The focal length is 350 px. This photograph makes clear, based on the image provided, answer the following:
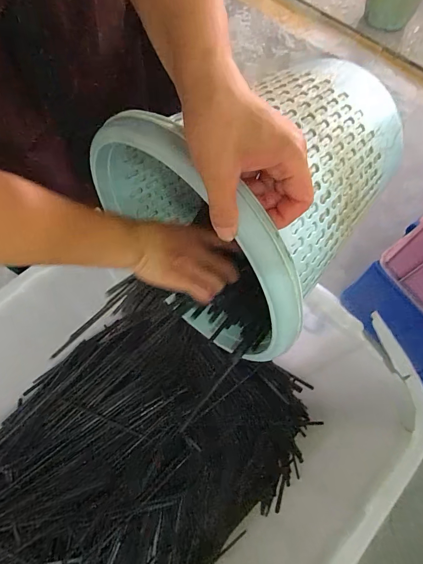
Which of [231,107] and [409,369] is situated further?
[409,369]

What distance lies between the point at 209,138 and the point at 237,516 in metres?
0.666

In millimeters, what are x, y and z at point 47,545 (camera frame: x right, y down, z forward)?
(-276, 445, 586)

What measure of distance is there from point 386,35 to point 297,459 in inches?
63.64

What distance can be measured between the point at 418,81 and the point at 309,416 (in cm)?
137.0

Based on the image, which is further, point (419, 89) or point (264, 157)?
point (419, 89)

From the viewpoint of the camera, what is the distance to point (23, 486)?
62.0 cm

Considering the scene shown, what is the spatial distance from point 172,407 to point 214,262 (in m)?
0.399

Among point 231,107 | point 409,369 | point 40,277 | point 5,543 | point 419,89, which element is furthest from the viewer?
point 419,89

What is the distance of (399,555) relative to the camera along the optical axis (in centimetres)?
76.0

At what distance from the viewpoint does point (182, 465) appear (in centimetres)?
64.5

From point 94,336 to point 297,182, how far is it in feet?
1.943

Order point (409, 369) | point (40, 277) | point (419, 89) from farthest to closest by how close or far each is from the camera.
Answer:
point (419, 89)
point (40, 277)
point (409, 369)

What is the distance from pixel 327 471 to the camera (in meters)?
0.586

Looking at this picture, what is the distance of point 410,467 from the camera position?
40.5cm

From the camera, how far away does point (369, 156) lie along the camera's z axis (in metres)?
0.359

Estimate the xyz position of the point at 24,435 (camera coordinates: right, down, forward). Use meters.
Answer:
(-0.354, 0.290, 0.654)

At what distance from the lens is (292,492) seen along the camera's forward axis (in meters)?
0.608

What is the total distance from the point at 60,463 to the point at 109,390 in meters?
0.150

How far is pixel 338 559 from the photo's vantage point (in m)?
0.374

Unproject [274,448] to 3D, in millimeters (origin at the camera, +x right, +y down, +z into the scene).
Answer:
(119, 314, 653)

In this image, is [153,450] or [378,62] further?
[378,62]

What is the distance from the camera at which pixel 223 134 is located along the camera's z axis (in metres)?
0.204
